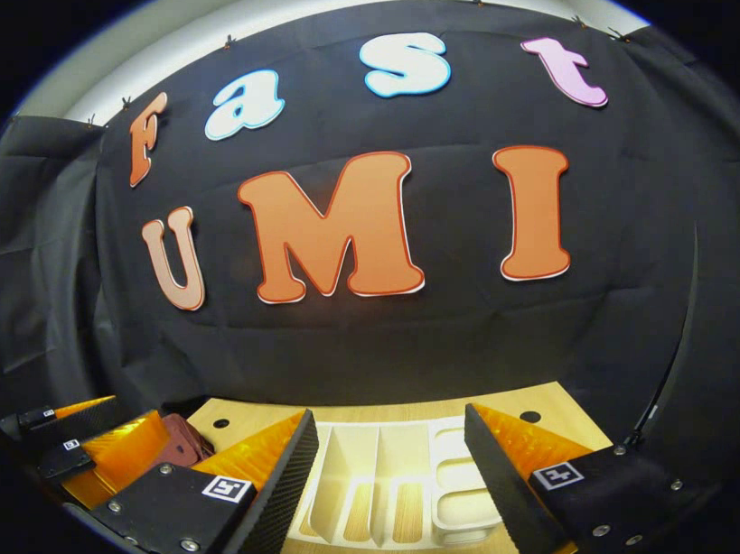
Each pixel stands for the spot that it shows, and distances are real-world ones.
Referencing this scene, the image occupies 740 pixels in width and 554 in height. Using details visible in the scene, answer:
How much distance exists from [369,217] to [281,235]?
21.8cm

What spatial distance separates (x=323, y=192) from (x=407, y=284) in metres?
0.31

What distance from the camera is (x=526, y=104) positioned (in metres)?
0.53

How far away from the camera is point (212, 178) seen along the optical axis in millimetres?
674

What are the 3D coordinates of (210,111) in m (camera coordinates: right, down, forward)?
(-0.480, -0.570, 0.634)

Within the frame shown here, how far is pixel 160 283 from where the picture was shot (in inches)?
29.70

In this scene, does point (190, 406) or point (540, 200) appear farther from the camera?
point (190, 406)

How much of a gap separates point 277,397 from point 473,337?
0.63 meters

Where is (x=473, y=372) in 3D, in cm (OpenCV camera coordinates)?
(28.5, 29.8, 72.8)

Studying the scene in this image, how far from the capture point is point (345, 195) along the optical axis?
0.63 metres

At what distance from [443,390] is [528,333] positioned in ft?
0.99

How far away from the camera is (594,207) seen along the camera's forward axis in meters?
0.57

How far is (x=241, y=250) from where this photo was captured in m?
0.72

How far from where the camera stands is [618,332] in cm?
64.5

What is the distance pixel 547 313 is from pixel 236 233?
0.86 metres

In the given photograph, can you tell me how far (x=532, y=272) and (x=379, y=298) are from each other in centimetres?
38.4

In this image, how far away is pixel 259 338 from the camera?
760mm

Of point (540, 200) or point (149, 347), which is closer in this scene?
point (540, 200)

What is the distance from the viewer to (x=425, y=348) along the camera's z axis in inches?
28.25

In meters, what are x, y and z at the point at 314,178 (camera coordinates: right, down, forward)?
(-0.130, -0.265, 0.640)
